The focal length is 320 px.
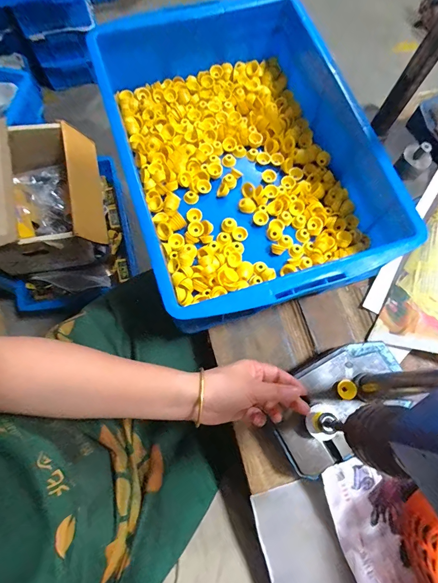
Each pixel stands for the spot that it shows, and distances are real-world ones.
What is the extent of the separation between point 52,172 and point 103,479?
0.804 m

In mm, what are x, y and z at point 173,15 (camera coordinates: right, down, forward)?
(-72, -436, 524)

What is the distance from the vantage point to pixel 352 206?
52.8 cm

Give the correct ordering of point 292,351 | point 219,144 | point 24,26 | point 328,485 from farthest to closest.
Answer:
point 24,26, point 219,144, point 292,351, point 328,485

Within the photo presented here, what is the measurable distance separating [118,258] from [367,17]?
4.294 ft

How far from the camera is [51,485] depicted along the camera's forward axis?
0.291 metres

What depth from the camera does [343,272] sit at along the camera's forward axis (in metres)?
0.401

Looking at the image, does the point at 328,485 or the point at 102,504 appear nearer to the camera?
the point at 102,504

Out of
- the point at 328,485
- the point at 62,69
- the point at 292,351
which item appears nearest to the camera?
the point at 328,485

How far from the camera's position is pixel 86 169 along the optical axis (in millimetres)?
923

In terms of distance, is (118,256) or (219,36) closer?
(219,36)

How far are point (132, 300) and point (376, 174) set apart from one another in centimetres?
41.5

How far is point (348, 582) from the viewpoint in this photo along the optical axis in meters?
0.381

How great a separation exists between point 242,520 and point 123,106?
713 millimetres

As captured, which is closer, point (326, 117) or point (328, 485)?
point (328, 485)

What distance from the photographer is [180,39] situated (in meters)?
0.561

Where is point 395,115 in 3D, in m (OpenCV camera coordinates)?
(0.275, -0.273, 0.507)

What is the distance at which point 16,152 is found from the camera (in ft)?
2.792

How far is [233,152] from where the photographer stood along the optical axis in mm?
571

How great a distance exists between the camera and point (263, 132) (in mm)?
571

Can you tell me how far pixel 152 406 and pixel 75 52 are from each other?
4.537 ft

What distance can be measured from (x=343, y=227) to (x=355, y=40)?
4.031ft

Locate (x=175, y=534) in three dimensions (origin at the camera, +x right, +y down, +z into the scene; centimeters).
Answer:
(-5.9, 33.3, 42.7)
